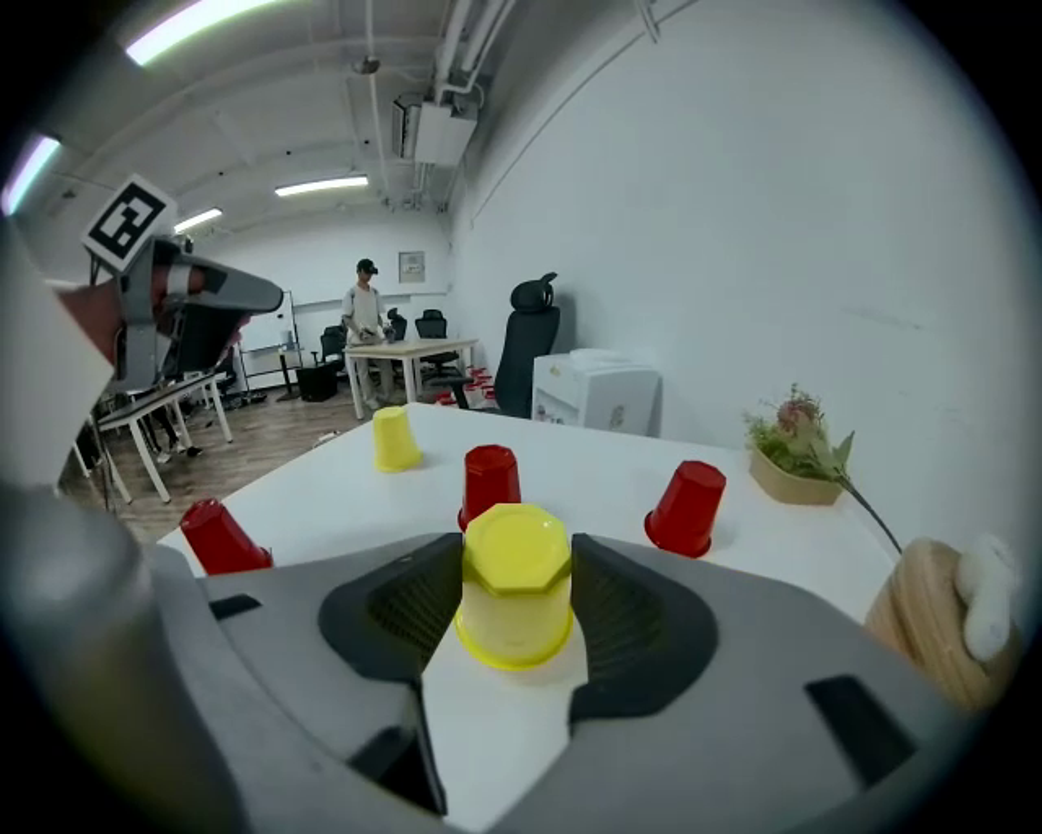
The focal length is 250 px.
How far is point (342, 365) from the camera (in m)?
3.539
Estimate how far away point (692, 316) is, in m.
0.560
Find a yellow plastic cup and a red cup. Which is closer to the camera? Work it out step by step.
Yellow plastic cup: at (515, 610), depth ≈ 8.6 cm
Red cup: at (490, 468), depth ≈ 21.2 cm
Comparison: 8.6 < 21.2
Closer to the camera: yellow plastic cup
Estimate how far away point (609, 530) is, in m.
0.235
